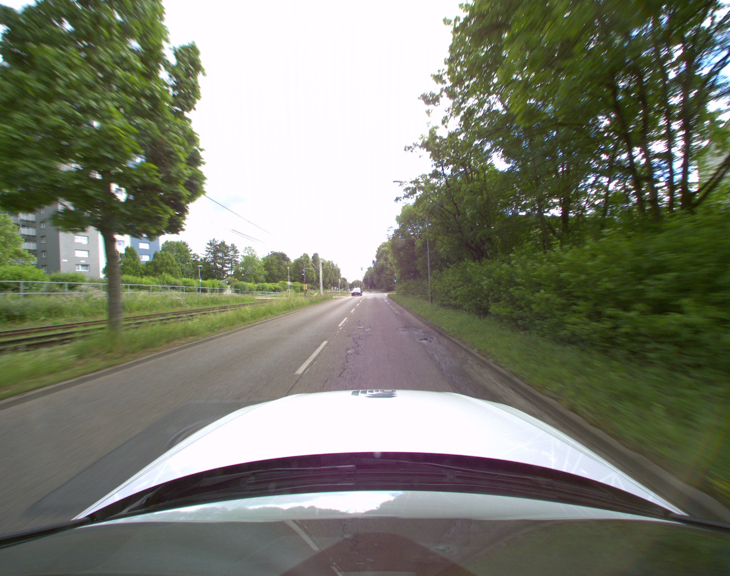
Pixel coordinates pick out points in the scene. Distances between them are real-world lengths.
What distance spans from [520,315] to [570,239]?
515 centimetres

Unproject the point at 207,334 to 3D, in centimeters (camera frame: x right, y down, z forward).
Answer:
(-516, 150, 866)

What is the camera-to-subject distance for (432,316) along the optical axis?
440 inches

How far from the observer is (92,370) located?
492 centimetres

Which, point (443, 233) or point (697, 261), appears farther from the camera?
point (443, 233)

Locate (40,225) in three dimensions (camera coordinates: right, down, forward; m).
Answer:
(-63.33, -11.61, 52.57)

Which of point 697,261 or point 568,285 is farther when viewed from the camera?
point 568,285

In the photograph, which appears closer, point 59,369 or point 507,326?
point 59,369

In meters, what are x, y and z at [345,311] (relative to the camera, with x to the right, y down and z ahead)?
(-1.60, 1.62, 17.93)

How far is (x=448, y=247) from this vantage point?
1638 centimetres

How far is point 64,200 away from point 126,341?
132 inches

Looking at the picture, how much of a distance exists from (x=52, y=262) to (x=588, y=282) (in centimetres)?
7854

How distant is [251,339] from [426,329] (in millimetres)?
5805

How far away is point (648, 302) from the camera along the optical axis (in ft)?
14.6

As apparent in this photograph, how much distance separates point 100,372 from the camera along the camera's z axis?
497cm

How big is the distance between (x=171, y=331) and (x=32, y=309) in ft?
35.5

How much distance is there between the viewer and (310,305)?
22309 millimetres

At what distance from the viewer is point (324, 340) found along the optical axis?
7905mm

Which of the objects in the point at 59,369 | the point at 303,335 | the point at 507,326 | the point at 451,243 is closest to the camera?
the point at 59,369

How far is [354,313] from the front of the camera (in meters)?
16.0

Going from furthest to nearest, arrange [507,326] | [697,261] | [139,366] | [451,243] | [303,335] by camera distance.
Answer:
[451,243] → [303,335] → [507,326] → [139,366] → [697,261]

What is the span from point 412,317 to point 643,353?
32.4ft

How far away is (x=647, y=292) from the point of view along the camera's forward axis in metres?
4.30
